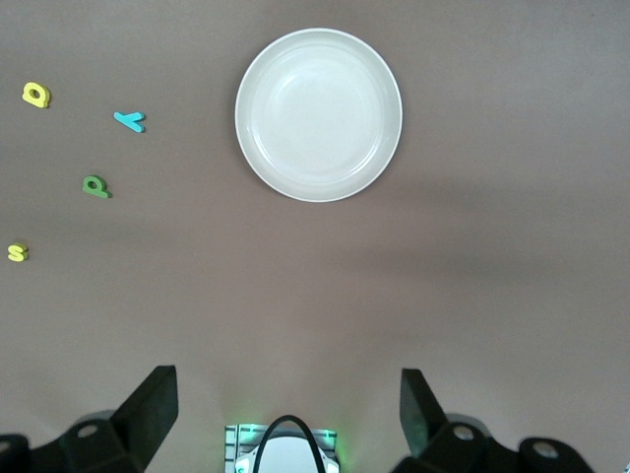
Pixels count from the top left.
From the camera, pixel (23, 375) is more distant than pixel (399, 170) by 11.2 centimetres.
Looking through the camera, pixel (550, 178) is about 50.7 centimetres away.
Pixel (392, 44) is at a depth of 44.3 centimetres.
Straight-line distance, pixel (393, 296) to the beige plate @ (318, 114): 28.2 centimetres.
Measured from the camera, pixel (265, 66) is 43.6 centimetres away.
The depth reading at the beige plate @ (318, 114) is 46.7 centimetres.
